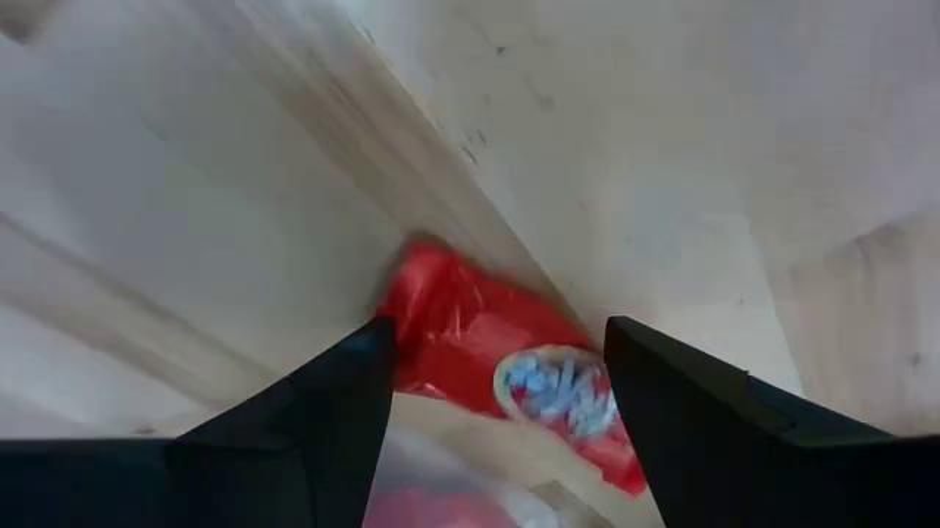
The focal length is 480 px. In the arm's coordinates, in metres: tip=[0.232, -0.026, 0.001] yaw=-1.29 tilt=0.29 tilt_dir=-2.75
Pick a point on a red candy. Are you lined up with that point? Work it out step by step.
Red candy: at (505, 373)
Where the gripper would land: (514, 341)
Error right in the picture ~ -0.002 m
Error up in the picture ~ -0.007 m
Picture right, in the arm's axes = (cos(yaw), sin(yaw)) = (cos(-1.29), sin(-1.29)) = (0.277, -0.961)
Picture up, in the arm's axes = (-sin(yaw), cos(yaw)) = (0.961, 0.277)
Move = error right * picture right + error up * picture up = -0.002 * (0.277, -0.961) + (-0.007) * (0.961, 0.277) = (-0.007, 0.000) m
New position = tip + move = (0.232, -0.026) + (-0.007, 0.000) = (0.225, -0.026) m
Distance to move = sqrt((-0.007)**2 + 0.000**2) = 0.007 m
Lined up (within 0.02 m)? 0.007 < 0.02, so yes
